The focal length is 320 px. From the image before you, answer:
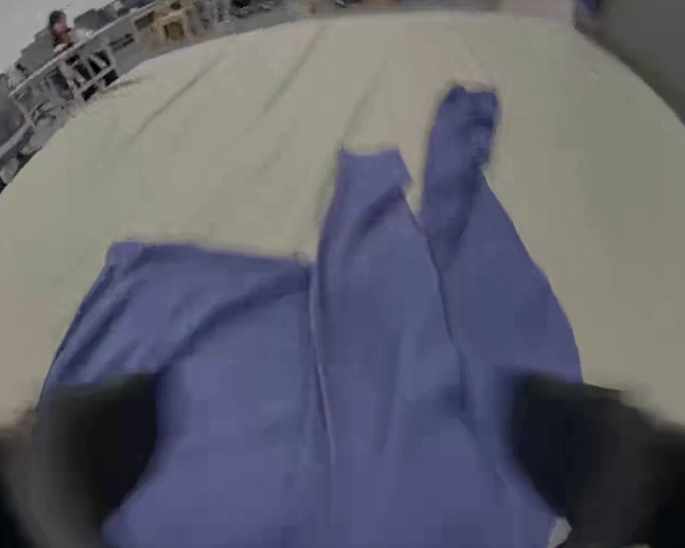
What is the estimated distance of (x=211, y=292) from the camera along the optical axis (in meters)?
0.322

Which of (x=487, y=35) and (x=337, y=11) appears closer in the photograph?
(x=487, y=35)

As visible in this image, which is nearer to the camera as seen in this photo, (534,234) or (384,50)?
(534,234)

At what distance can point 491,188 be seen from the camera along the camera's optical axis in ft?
1.143

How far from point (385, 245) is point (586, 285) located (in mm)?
218

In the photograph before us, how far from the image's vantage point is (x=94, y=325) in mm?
311

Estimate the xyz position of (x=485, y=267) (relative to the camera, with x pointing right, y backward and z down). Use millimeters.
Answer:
(141, -295, -3)

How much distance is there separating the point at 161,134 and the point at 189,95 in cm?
18.1

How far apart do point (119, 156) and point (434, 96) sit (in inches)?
26.07

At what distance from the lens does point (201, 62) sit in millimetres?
824

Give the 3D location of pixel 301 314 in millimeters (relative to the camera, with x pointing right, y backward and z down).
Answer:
(-38, -298, 39)

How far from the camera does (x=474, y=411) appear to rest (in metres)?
0.224

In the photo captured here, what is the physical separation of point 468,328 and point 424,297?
0.050 meters

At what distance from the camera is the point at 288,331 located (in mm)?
289

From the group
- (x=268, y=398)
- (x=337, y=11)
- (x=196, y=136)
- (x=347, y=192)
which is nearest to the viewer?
(x=268, y=398)

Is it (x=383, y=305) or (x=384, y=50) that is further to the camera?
(x=384, y=50)

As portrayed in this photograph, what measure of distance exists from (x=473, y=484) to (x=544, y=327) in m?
0.149

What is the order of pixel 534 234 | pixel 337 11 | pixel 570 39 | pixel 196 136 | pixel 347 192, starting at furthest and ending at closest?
pixel 337 11, pixel 570 39, pixel 196 136, pixel 347 192, pixel 534 234

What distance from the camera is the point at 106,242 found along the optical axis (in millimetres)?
400

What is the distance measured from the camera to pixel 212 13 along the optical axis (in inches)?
136.60

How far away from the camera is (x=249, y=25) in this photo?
3059 mm

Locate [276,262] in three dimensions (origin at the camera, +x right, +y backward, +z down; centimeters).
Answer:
(-7.0, -33.5, -1.2)

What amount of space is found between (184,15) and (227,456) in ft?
18.434
